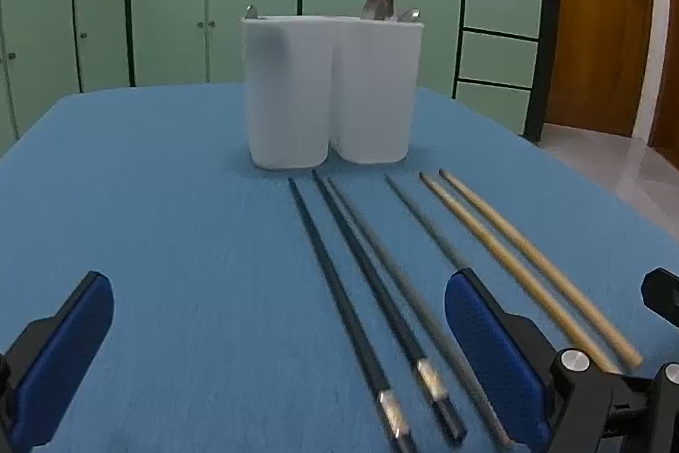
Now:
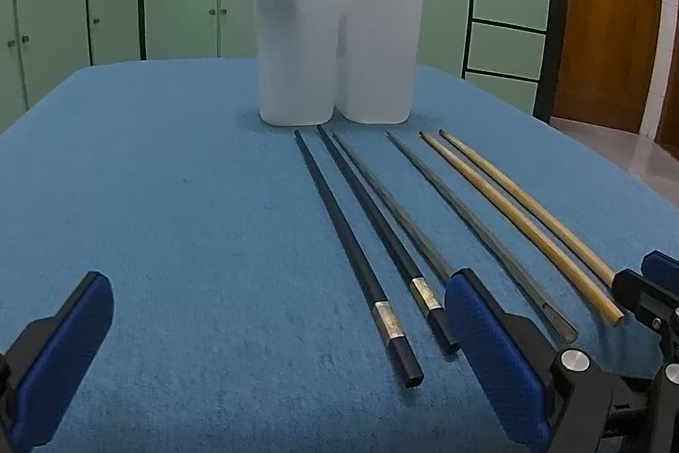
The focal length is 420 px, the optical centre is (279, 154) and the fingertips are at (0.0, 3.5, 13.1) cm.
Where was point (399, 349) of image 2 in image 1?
[403, 447]
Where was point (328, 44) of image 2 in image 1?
[321, 81]
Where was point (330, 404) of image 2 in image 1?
out of view
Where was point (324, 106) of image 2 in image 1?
[317, 147]
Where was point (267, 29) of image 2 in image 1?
[256, 67]
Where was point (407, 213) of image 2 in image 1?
[407, 275]
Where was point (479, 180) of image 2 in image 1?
[482, 230]
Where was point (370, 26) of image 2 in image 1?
[365, 61]
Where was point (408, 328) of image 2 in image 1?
[412, 417]
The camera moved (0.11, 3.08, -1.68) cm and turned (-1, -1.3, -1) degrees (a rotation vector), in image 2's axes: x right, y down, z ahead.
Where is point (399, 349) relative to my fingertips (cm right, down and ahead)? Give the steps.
In image 1: (403, 447)
Lens distortion: too large to triangulate
Depth by eye: about 13.7 cm
Right of the camera: about 4.4 cm
Down from the camera: about 7.1 cm
Offset = (right, down, depth) - fingertips = (4.4, 7.1, 13.7) - (0.0, 3.5, 13.1) = (4.4, 3.6, 0.6) cm
Would the fingertips close on that exact spot? no
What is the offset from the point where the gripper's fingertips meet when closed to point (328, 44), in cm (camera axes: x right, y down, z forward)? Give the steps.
In image 1: (321, 81)
Lens distortion: too large to triangulate
Depth by eye: about 34.4 cm
Right of the camera: about 4.2 cm
Down from the camera: about -9.2 cm
Offset = (right, down, depth) - fingertips = (4.2, -9.2, 34.4) - (0.0, 3.5, 13.1) = (4.2, -12.7, 21.3) cm
Would the fingertips close on that exact spot? no
